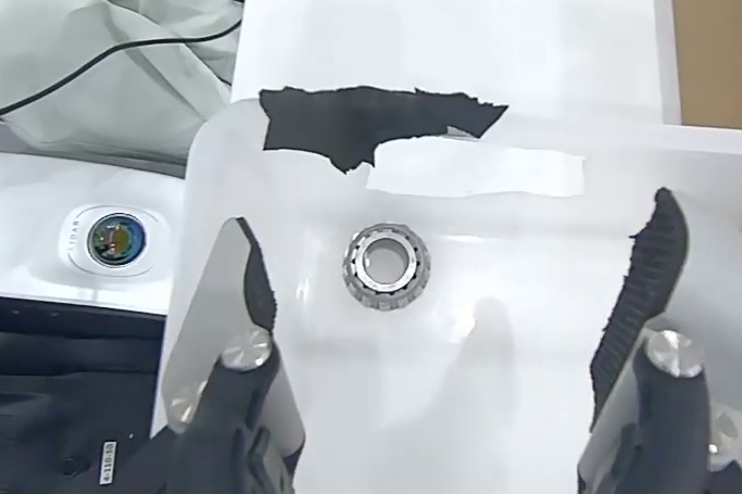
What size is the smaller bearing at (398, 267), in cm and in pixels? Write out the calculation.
Actual size ~ 3.6 cm
Opposite edges: (343, 267), (429, 267)
Size in pixels = 429 - 343 = 86 px
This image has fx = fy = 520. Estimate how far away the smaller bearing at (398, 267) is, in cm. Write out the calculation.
Distance = focal length * actual size / size in pixels = 520 * 3.6 / 86 = 21.8 cm
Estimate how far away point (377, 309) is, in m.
0.228
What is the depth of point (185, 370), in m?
0.090
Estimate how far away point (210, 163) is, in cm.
14.2
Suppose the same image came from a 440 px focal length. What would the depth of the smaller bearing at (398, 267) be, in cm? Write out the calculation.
Distance = focal length * actual size / size in pixels = 440 * 3.6 / 86 = 18.4 cm
